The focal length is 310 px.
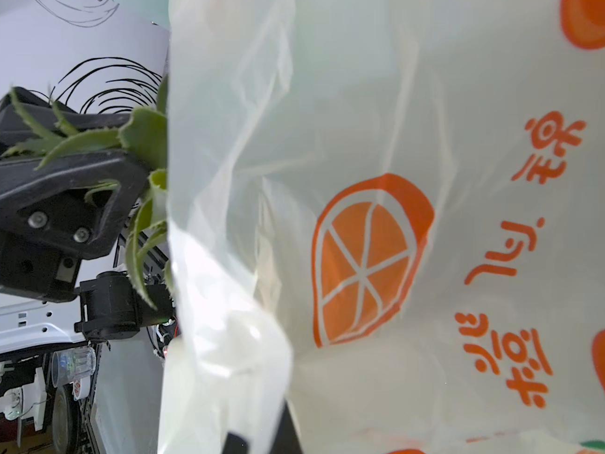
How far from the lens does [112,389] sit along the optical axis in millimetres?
701

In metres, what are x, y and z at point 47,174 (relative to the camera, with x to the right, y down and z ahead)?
(-0.101, -0.019, 0.111)

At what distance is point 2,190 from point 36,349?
0.449 meters

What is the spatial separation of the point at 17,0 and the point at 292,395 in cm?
73.9

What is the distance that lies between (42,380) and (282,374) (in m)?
1.522

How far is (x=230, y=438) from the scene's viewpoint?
7.0 centimetres

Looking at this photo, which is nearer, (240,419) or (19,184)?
(240,419)

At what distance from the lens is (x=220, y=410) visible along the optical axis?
7.3 cm

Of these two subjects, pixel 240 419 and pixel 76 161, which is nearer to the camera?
pixel 240 419

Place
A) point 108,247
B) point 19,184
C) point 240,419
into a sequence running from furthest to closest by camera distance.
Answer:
point 108,247, point 19,184, point 240,419

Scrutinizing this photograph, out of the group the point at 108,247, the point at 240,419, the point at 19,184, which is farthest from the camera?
the point at 108,247

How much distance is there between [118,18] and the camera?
57.8 centimetres

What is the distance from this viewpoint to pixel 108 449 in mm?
707

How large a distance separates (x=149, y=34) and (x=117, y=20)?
2.55 inches

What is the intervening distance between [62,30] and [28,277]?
61.5 cm

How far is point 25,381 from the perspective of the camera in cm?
105.9

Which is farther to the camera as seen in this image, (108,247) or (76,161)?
(108,247)

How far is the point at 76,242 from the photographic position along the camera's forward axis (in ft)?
0.464

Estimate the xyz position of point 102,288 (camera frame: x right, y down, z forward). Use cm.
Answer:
(-29.0, 8.3, 42.1)

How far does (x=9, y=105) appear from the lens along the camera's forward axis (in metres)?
0.131

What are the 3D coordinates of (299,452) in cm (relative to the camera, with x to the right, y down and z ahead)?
(-0.1, 4.4, 6.8)

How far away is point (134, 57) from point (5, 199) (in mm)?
654

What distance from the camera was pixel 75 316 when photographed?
395 mm
